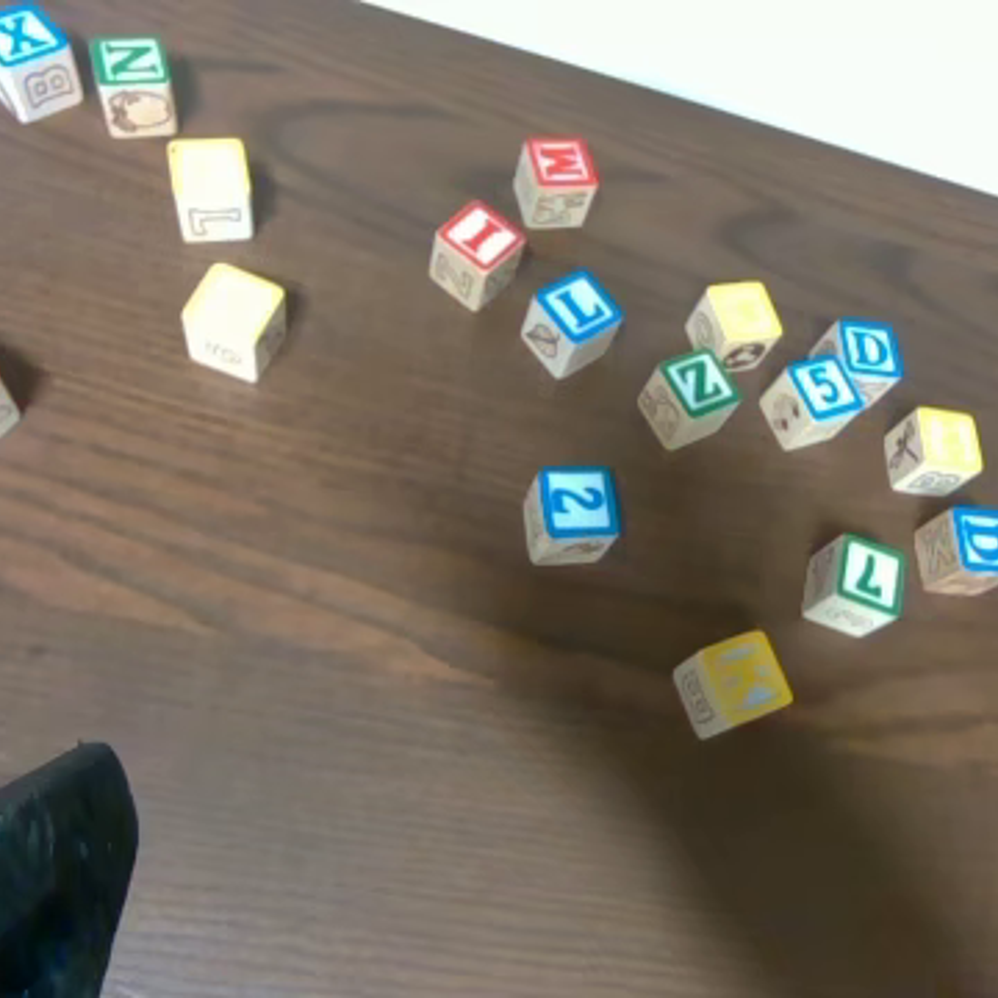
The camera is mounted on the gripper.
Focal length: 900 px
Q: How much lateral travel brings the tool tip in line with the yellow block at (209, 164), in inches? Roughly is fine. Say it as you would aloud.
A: left: six inches
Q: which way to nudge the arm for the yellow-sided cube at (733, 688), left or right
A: right
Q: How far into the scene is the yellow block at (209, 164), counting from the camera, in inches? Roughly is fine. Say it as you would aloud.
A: fifteen inches
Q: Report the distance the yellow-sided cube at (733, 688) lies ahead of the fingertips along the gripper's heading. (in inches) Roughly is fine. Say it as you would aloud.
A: eight inches
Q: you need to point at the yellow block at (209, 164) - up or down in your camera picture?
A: up
